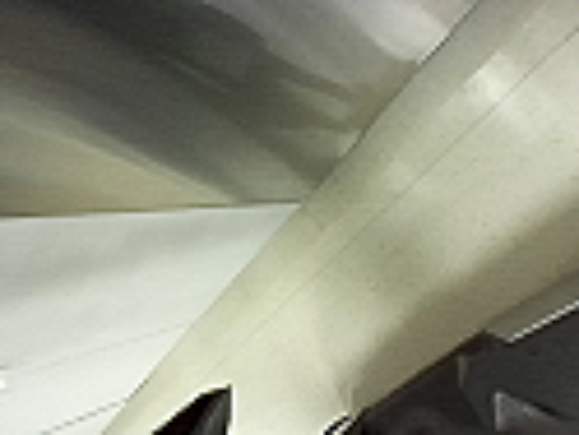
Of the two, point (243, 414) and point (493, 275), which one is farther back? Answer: point (243, 414)
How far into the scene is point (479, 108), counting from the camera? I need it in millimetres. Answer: 670
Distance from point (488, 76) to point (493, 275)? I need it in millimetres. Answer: 321
